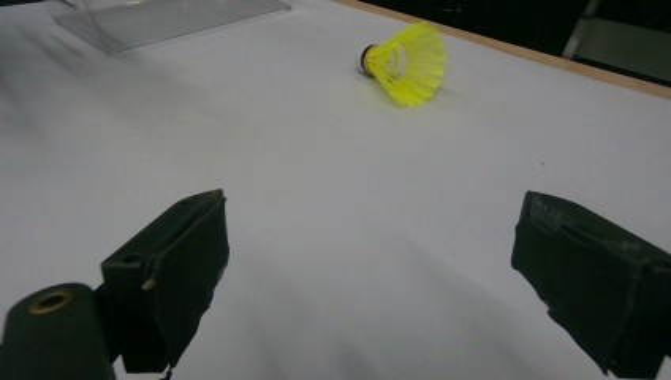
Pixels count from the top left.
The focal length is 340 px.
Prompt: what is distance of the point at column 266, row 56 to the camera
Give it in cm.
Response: 34.9

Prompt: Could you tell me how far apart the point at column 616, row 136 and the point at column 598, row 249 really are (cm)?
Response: 26.1

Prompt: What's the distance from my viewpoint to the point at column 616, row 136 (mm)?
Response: 261

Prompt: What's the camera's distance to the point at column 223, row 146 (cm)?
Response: 23.9

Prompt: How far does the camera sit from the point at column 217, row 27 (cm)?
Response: 40.4

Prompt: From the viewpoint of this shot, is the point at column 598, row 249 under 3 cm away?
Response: No

